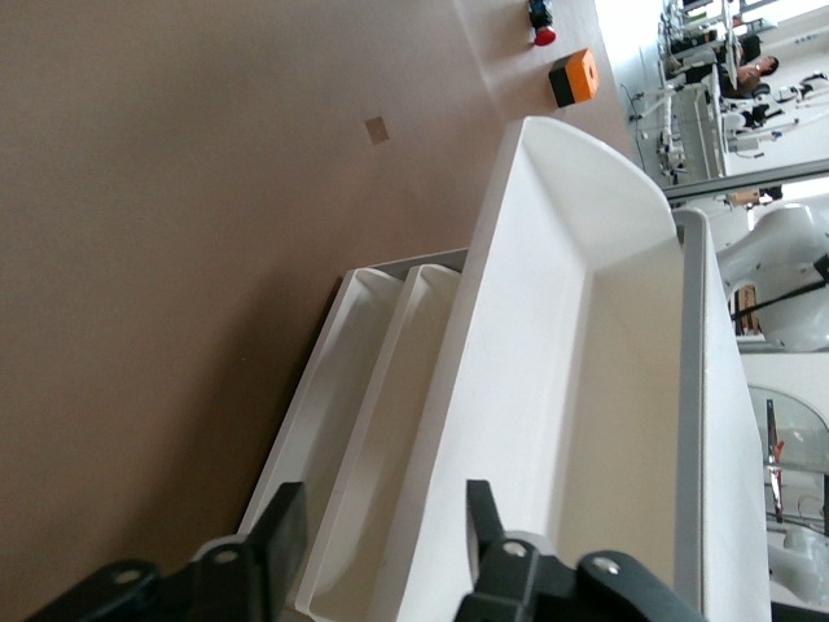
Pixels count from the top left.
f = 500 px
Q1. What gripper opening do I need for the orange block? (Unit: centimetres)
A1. 8.9

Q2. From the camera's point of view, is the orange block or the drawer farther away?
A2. orange block

